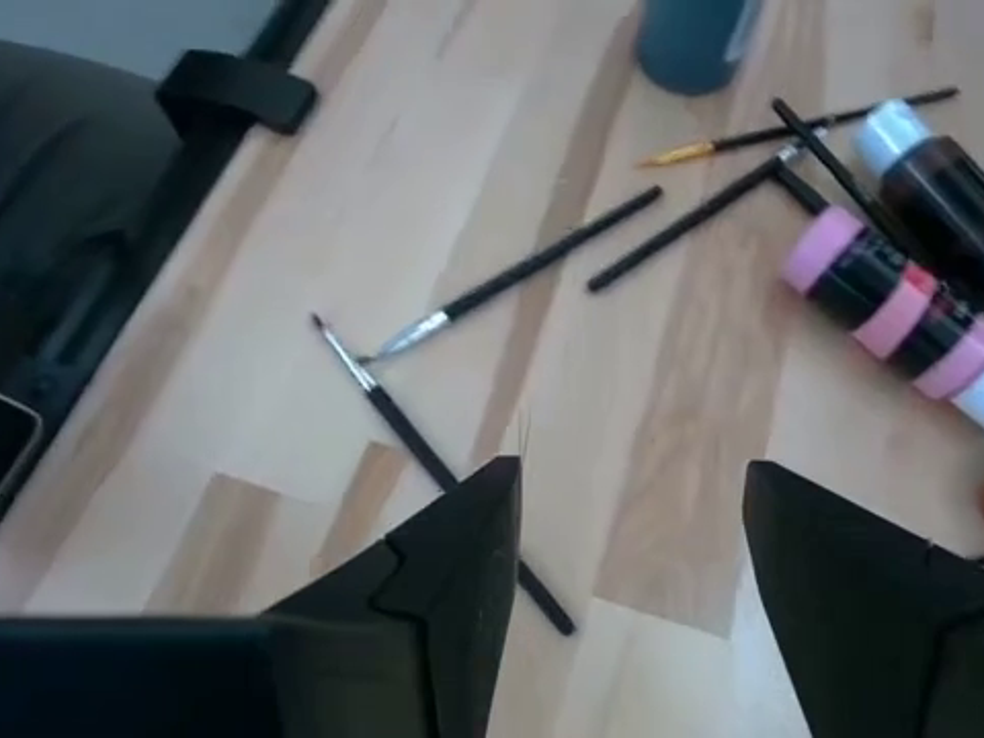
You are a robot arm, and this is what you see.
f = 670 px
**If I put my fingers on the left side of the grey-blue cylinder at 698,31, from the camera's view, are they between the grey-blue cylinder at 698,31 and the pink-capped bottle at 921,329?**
no

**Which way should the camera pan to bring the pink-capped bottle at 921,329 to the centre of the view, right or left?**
right

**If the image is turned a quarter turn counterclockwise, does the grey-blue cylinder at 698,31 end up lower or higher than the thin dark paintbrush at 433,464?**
higher

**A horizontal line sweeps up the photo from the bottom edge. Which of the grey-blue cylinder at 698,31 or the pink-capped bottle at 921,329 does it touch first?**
the pink-capped bottle

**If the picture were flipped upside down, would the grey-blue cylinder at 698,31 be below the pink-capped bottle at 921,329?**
yes

